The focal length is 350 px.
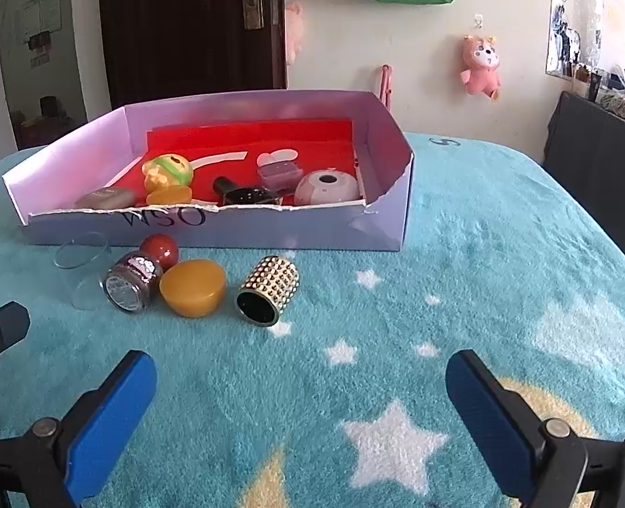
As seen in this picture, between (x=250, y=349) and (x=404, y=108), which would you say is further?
(x=404, y=108)

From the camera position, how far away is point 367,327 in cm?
17.4

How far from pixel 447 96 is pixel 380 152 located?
109.9 cm

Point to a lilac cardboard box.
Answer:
(391, 153)

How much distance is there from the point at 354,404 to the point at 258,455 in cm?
4.5

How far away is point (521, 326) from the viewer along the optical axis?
16.7cm

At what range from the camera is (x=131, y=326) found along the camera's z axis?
0.171m

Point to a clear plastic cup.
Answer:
[84, 270]

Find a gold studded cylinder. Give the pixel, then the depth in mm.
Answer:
[270,291], 165 mm

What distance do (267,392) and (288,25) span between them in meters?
1.222

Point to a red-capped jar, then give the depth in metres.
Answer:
[141, 276], 0.174 metres

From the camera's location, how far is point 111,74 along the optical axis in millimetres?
1125

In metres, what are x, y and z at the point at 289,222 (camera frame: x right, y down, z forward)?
(-0.014, -0.019, 0.206)

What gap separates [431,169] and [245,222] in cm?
22.5

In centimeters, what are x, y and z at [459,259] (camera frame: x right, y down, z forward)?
(9.6, 0.4, 21.7)

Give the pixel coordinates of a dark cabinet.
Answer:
(604,176)

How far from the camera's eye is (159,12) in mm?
899

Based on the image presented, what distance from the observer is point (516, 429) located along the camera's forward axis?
6.3 cm

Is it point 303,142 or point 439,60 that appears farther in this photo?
point 439,60

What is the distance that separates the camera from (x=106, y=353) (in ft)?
0.507

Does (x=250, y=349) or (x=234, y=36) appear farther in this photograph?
(x=234, y=36)

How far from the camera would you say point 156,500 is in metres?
0.098
